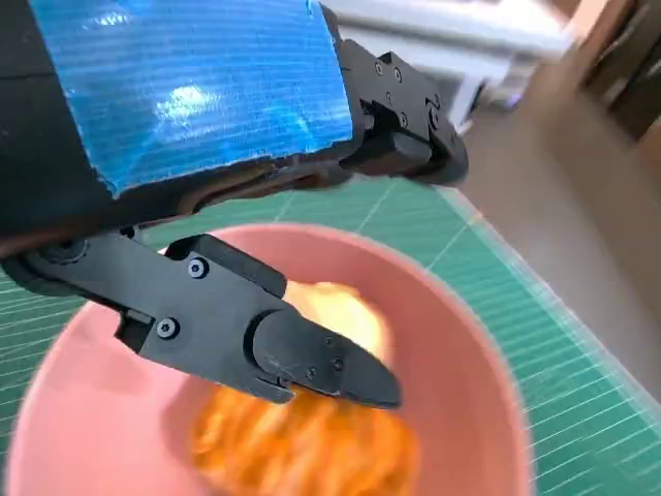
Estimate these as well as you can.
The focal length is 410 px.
deeper object, the surface at [367, 207] vs the surface at [441, 447] - the surface at [367, 207]
foreground pick, the orange-brown loaf at [305, 445] vs the surface at [362, 296] - the orange-brown loaf at [305, 445]
the orange-brown loaf at [305, 445]–the surface at [367, 207] distance - 28 cm
the surface at [476, 126] to the surface at [437, 299] straight line - 204 cm
